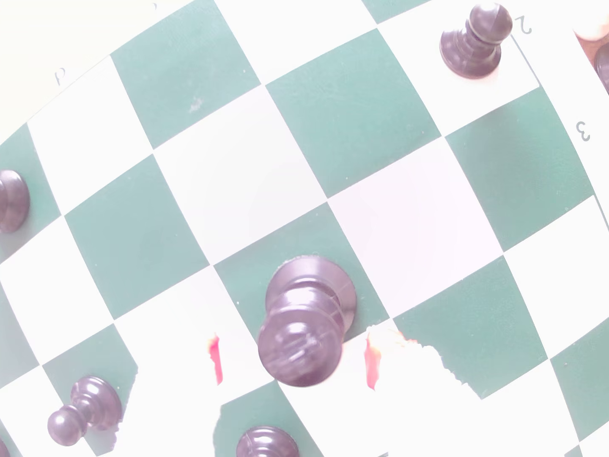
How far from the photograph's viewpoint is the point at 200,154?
0.479 feet

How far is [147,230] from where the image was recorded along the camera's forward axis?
0.148 meters

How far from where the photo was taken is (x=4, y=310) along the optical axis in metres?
0.153

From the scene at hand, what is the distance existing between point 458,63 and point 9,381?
18.5 cm

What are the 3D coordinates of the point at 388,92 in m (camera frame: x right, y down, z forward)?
(0.023, -0.038, 0.142)

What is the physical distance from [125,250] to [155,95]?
0.047 meters

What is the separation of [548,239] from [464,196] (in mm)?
30

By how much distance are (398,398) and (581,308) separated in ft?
0.209

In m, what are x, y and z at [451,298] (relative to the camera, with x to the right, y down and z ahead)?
(0.042, 0.020, 0.143)

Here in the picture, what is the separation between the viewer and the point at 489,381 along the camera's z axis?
0.468 ft

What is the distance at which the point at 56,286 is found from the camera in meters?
0.151

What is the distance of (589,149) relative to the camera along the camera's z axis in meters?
0.138

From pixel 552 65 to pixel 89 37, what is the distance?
0.149 metres

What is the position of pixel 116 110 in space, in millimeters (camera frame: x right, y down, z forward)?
(-58, -37, 148)

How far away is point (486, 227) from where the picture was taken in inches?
5.56

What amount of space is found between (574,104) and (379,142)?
6.5cm

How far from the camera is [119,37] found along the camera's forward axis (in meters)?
0.147

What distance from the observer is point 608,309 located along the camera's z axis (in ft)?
0.457
